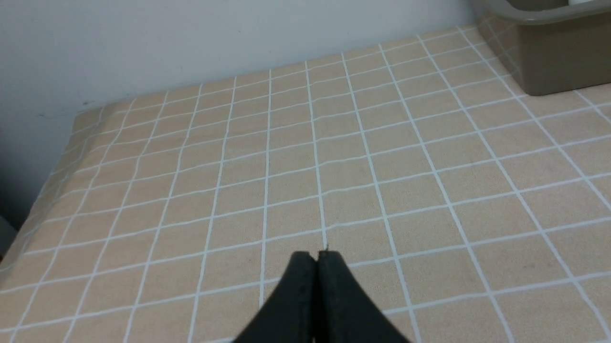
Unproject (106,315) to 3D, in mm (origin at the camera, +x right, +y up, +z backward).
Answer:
(-145, -100, -313)

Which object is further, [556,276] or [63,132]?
[63,132]

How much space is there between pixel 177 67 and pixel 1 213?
0.429m

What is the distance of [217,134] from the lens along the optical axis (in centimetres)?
47.2

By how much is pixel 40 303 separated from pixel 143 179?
0.478 feet

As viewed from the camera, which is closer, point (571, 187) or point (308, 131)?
point (571, 187)

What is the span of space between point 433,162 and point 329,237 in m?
0.111

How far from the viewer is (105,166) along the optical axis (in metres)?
0.473

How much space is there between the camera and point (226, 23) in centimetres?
53.9

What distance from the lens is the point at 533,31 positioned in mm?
339

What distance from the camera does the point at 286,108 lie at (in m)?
0.482

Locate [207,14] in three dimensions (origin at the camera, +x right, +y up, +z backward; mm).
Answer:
(-123, 201, -532)

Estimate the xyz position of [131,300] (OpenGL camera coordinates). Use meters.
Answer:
(-0.130, -0.091, -0.319)

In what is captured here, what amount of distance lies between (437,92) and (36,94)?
52.7 centimetres

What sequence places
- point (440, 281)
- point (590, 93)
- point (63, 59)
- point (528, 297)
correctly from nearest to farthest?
point (528, 297), point (440, 281), point (590, 93), point (63, 59)

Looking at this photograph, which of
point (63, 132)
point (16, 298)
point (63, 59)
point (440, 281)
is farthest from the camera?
point (63, 132)

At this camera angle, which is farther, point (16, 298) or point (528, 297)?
point (16, 298)

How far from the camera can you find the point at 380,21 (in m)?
0.543

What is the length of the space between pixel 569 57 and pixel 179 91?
1.467ft

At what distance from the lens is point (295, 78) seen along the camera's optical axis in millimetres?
532

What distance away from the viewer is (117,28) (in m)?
0.539

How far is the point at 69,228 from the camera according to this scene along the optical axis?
0.403 m

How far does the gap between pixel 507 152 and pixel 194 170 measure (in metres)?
0.283
